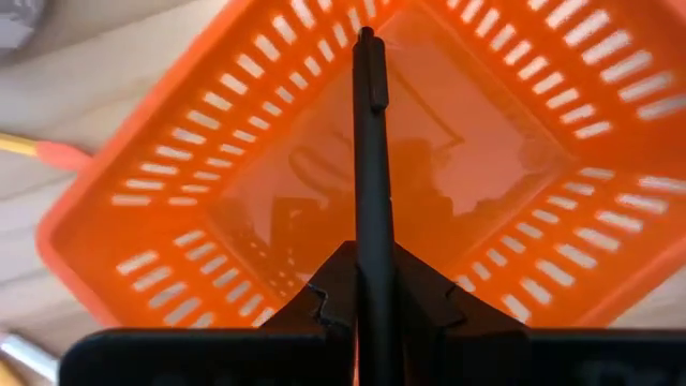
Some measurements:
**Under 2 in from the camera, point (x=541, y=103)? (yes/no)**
no

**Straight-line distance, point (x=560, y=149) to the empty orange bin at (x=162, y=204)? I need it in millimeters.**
144

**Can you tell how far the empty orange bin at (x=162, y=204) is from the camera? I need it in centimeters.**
12.1

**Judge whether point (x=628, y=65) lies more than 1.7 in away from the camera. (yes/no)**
yes

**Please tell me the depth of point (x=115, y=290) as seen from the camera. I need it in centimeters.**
10.1

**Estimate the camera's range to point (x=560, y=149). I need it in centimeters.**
12.7

